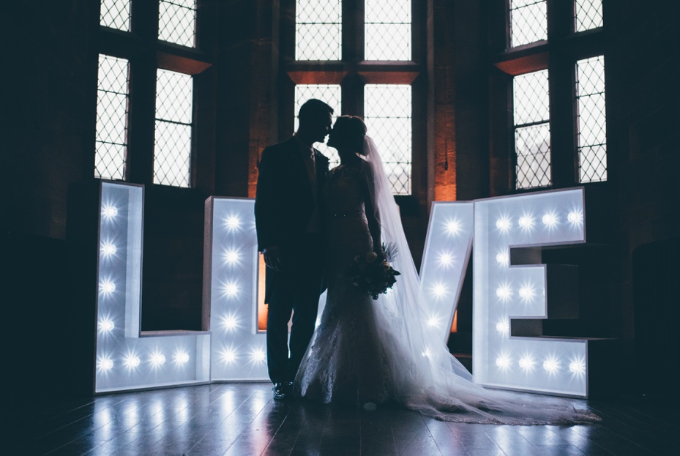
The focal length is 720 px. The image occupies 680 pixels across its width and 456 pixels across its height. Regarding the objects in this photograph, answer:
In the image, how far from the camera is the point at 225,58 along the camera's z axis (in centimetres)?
861

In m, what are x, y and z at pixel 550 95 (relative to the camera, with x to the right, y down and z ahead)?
(2.44, -1.54, 8.27)

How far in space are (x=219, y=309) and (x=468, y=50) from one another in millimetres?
4757

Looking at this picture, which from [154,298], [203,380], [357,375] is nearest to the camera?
[357,375]

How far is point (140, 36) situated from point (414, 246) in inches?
157

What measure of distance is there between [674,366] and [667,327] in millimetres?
228

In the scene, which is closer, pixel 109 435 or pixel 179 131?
pixel 109 435

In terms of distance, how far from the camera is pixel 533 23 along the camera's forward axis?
8.51 m

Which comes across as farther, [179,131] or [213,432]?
[179,131]

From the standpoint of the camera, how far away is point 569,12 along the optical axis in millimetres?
8302

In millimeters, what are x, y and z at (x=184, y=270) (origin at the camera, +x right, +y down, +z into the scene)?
(-1754, 480, 8201)

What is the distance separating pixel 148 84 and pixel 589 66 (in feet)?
16.6

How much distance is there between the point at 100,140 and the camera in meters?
7.99

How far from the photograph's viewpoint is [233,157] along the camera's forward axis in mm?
8342

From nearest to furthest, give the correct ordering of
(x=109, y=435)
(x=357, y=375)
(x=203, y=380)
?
(x=109, y=435) < (x=357, y=375) < (x=203, y=380)

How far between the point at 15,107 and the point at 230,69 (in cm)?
374

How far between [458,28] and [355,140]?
4.39 m

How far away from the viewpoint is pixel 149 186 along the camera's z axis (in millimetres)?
8102

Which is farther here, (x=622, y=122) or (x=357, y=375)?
(x=622, y=122)

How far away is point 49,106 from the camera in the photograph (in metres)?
5.68

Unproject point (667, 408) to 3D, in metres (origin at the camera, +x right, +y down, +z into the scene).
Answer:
(2.00, 1.10, 4.36)

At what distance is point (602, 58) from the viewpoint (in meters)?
8.01

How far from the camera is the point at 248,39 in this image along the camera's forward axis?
8443 mm
